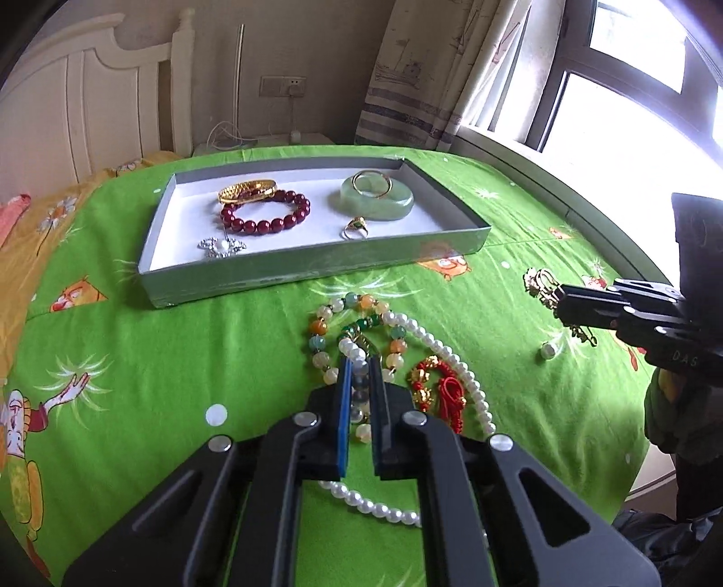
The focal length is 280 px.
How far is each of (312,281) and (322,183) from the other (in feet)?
0.531

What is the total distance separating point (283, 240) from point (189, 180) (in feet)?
0.485

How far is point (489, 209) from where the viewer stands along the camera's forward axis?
1.142ft

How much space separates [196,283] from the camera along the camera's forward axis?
0.502 ft

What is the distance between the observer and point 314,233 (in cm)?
23.0

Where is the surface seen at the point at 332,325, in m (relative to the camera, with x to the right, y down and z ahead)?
(-0.017, 0.018, 0.172)

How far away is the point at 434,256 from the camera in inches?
9.18

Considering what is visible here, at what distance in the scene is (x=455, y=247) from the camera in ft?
0.778

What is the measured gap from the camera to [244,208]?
0.242 metres

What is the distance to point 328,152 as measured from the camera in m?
0.388

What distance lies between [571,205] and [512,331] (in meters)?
0.440

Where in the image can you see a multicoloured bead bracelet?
(361, 390)

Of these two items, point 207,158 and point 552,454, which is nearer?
point 552,454

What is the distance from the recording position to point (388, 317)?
0.178 metres

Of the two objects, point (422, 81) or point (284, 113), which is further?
point (284, 113)

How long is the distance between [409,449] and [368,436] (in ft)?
0.207

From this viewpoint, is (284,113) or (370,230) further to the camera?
(284,113)

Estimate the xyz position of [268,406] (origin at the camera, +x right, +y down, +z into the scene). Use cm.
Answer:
(-4.8, 5.6, 13.0)
